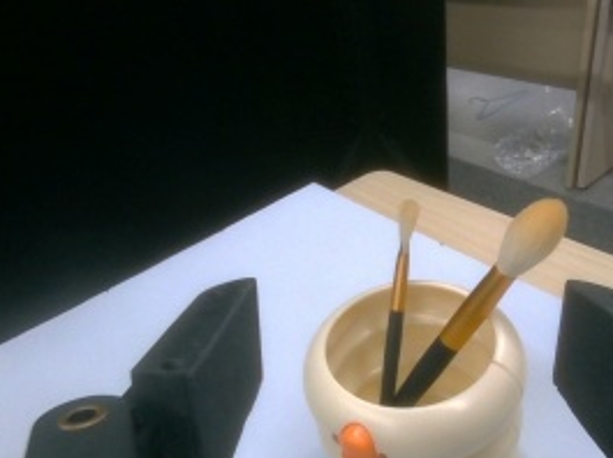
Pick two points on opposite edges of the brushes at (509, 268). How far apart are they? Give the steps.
Actual span ~ 11.1 cm
Edge pixels: (427, 390), (557, 199)
Apparent span = sqrt((557 - 427)**2 + (390 - 199)**2) = 231 px
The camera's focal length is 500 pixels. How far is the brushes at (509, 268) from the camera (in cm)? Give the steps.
Distance from the camera = focal length * actual span / apparent span = 500 * 11.1 / 231 = 24.0 cm
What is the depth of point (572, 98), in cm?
221.7
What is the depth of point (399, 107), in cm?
131.8
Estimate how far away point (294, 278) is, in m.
0.44
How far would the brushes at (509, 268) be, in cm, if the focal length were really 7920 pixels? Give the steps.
Distance from the camera = focal length * actual span / apparent span = 7920 * 11.1 / 231 = 380.6 cm
